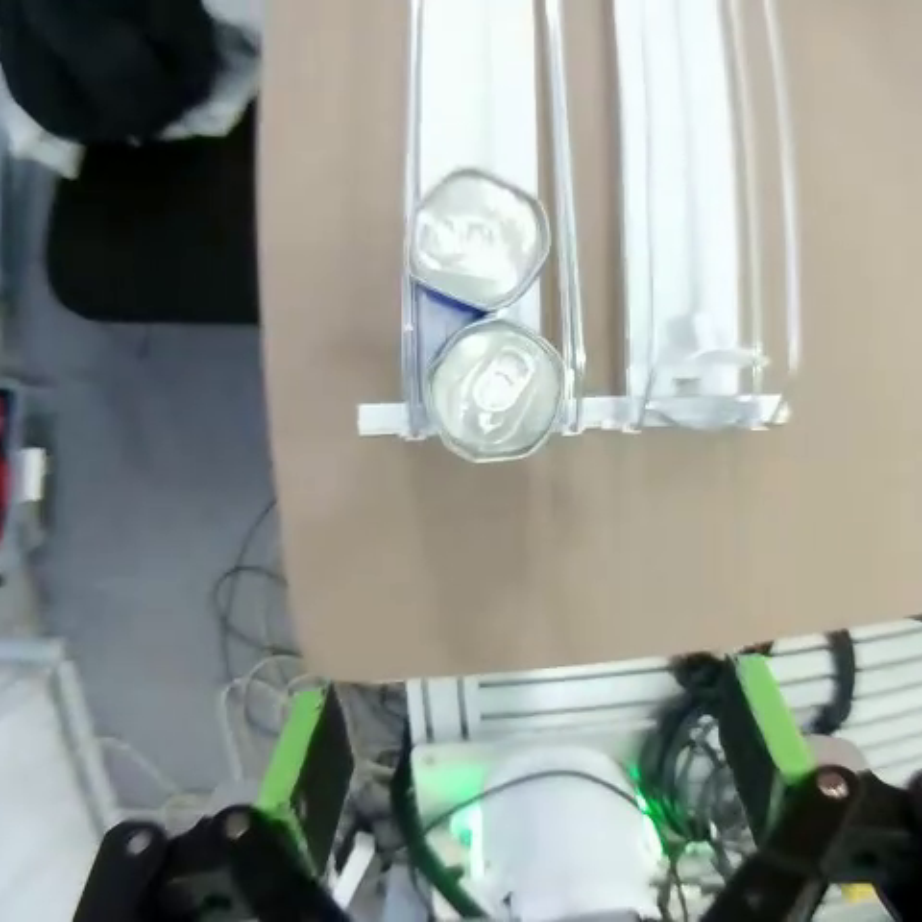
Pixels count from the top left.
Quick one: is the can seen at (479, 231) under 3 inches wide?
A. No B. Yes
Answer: B
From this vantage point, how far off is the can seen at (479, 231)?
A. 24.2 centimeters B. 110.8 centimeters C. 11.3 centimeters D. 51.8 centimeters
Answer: A
